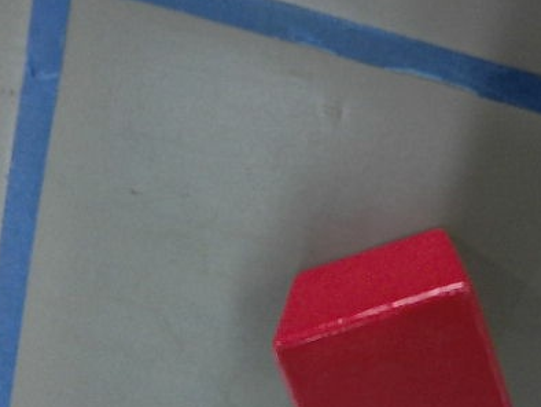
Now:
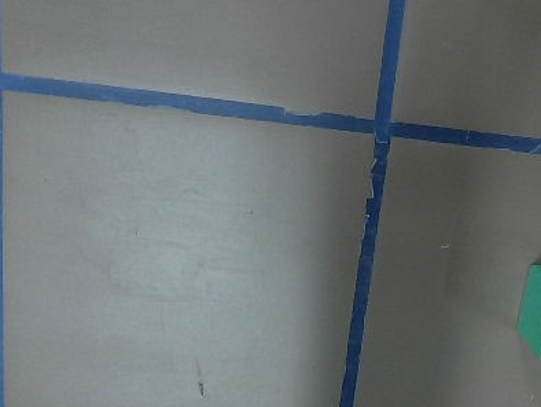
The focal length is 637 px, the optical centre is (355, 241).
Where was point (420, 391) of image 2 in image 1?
out of view
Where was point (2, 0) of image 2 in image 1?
out of view
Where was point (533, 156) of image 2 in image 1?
out of view
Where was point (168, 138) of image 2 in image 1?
[409, 143]
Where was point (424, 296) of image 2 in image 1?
out of view
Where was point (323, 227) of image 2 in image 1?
out of view
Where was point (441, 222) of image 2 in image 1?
out of view
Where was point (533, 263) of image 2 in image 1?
out of view
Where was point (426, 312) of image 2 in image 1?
out of view
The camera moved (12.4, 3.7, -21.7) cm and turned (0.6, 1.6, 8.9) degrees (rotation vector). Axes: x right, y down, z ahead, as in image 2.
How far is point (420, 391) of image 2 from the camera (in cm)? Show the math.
Same point in image 1: out of view, so can't triangulate
Depth by eye ≈ 45.9 cm
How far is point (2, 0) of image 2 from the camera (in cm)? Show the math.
Same point in image 1: out of view, so can't triangulate
Depth by eye ≈ 37.6 cm
